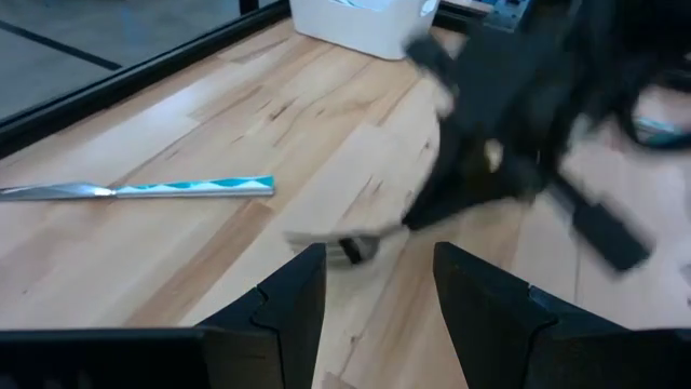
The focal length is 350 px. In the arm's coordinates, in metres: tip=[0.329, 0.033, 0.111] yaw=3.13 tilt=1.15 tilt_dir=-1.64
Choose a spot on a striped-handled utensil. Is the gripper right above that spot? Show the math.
Striped-handled utensil: at (241, 187)
Going straight down, the gripper lands at: (343, 387)
Gap right in the picture ≈ -0.086 m
Gap up in the picture ≈ 0.144 m
Picture right, in the arm's axes = (cos(yaw), sin(yaw)) = (cos(3.13), sin(3.13)) = (-1.000, 0.012)
Picture up, in the arm's axes = (-sin(yaw), cos(yaw)) = (-0.012, -1.000)
Move = gap right × picture right + gap up × picture up = -0.086 × (-1.000, 0.012) + 0.144 × (-0.012, -1.000) = (0.084, -0.145) m
Goal = tip + move = (0.329, 0.033) + (0.084, -0.145) = (0.413, -0.112) m
Length of the move = √(0.084² + (-0.145)²) = 0.168 m
Lined up (within 0.02 m)? 0.168 ≥ 0.02, so no
